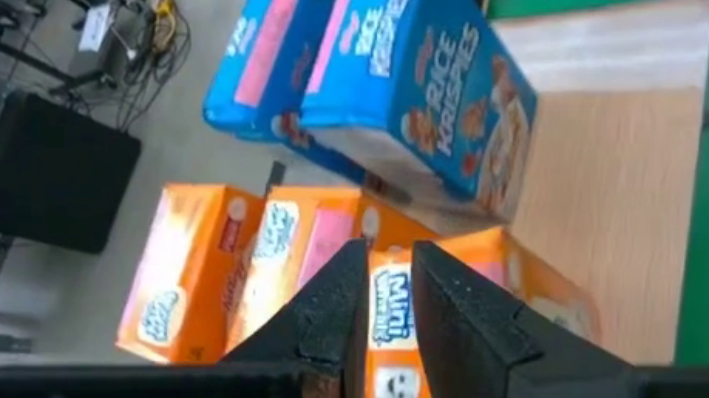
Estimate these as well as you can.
### Please tell me the depth of the point at (382, 168) as seen from the camera.
A) 0.33 m
B) 0.21 m
C) 0.52 m
D) 0.81 m
B

### How far does the point at (102, 255) lie from the point of view of this shot?
A) 4.88 m
B) 2.35 m
C) 0.54 m
D) 1.13 m
B

### does the point at (173, 287) sit closer to the lens than the point at (476, 289) does
A) Yes
B) No
B

### So how far away from us is the point at (147, 181) in this picture?
A) 7.22 m
B) 3.38 m
C) 2.32 m
D) 4.94 m
C

### Please identify which of the point at (166, 20) and the point at (113, 333) is nearest the camera.
A) the point at (113, 333)
B) the point at (166, 20)
A

